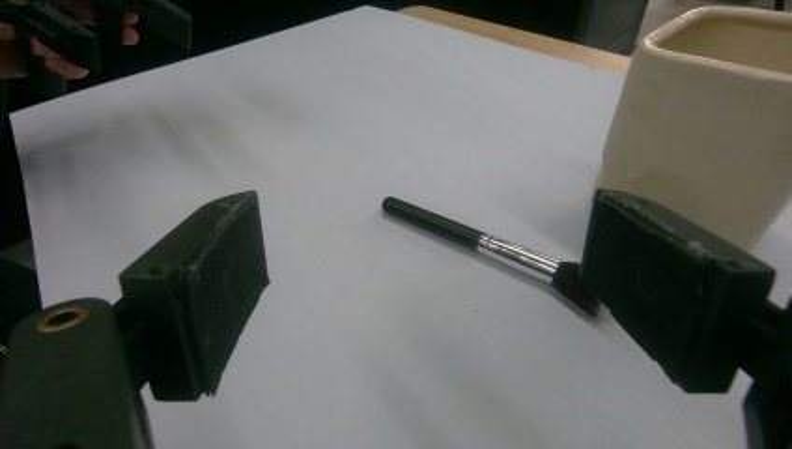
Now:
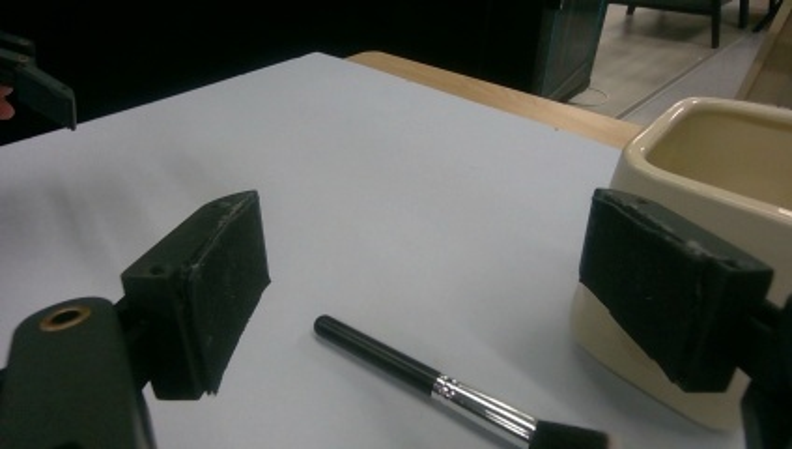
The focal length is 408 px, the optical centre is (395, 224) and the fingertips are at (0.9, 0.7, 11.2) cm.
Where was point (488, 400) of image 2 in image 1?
[522, 249]
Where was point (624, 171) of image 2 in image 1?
[638, 55]
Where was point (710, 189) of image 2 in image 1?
[719, 63]
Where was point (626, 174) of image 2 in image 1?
[639, 58]
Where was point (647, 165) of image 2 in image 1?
[659, 50]
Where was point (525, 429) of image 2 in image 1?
[551, 267]
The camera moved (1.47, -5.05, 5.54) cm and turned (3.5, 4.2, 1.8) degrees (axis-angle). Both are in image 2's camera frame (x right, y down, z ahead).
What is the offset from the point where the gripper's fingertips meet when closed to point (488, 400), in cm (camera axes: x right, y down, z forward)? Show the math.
Match in image 1: (522, 249)
Lens distortion: small
With the camera's turn undone = (522, 249) rotated by (-3.5, -4.2, -1.8) degrees = (492, 270)
Disparity in y = 270 - 400 = -130 px
Pixels from centre = 270 - 224 = 46 px
Depth = (focal length · move down - pixels from centre · move ahead) / disparity = (408 · (-5.05) - 46 · 5.54) / (-130) = (-2060.4 - 254.84) / (-130) = -2315.24 / (-130) = 17.8 cm
Right of the camera = (x - centre x) · depth / focal length = (488 - 395) · 17.8 / 408 = 4.1 cm
Down from the camera = (y - centre y) · depth / focal length = (400 - 224) · 17.8 / 408 = 7.7 cm
Offset = (right, down, depth) - fingertips = (4.1, 7.7, 17.8) - (0.9, 0.7, 11.2) = (3.2, 7.0, 6.6) cm
Between the fingers? no
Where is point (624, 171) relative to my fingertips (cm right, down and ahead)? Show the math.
Match in image 1: (638, 55)
Lens distortion: small
With the camera's turn undone = (638, 55) rotated by (-3.5, -4.2, -1.8) degrees = (590, 83)
Disparity in y = 83 - 171 = -88 px
Pixels from centre = 83 - 224 = -141 px
Depth = (focal length · move down - pixels from centre · move ahead) / disparity = (408 · (-5.05) - (-141) · 5.54) / (-88) = (-2060.4 - (-781.14)) / (-88) = -1279.26 / (-88) = 14.5 cm
Right of the camera = (x - centre x) · depth / focal length = (624 - 395) · 14.5 / 408 = 8.1 cm
Down from the camera = (y - centre y) · depth / focal length = (171 - 224) · 14.5 / 408 = -1.9 cm
Offset = (right, down, depth) - fingertips = (8.1, -1.9, 14.5) - (0.9, 0.7, 11.2) = (7.2, -2.6, 3.3) cm
Between the fingers? no
